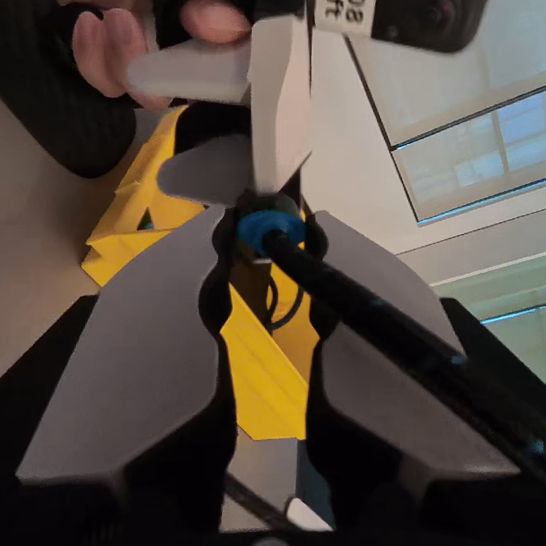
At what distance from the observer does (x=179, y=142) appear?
0.658ft

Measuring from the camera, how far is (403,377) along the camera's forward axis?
0.259 feet

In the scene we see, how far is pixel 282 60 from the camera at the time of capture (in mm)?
131

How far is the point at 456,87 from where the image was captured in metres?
2.90

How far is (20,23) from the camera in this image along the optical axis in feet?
1.08

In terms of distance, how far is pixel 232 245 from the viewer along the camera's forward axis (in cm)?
12.5

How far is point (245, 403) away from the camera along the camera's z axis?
0.45m

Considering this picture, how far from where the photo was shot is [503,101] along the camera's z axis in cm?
294.5

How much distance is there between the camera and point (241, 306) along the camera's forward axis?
1.114 feet
